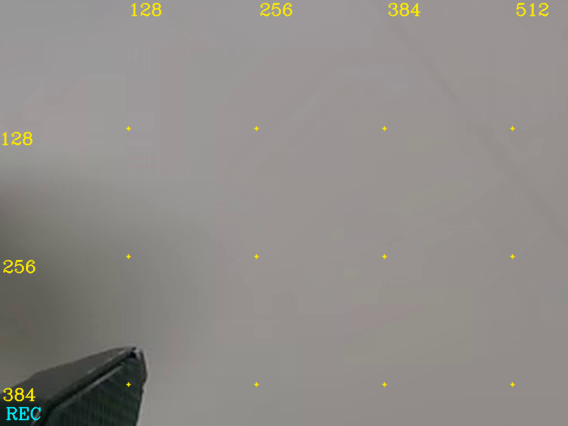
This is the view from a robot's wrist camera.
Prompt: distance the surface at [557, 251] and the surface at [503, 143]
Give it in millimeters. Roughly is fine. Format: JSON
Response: {"value_mm": 67}

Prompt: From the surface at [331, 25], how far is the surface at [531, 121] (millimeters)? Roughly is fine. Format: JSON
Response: {"value_mm": 120}

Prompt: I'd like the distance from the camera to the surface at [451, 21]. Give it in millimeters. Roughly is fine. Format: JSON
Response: {"value_mm": 456}

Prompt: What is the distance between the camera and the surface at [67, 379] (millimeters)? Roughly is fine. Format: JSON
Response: {"value_mm": 87}

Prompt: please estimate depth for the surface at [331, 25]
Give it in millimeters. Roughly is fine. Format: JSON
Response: {"value_mm": 431}

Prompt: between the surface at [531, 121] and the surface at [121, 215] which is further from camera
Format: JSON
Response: {"value": "surface at [531, 121]"}

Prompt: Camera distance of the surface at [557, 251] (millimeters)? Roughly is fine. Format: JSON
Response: {"value_mm": 379}

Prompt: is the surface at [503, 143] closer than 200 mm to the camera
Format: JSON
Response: {"value": false}

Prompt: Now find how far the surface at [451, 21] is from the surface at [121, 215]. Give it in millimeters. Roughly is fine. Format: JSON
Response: {"value_mm": 234}

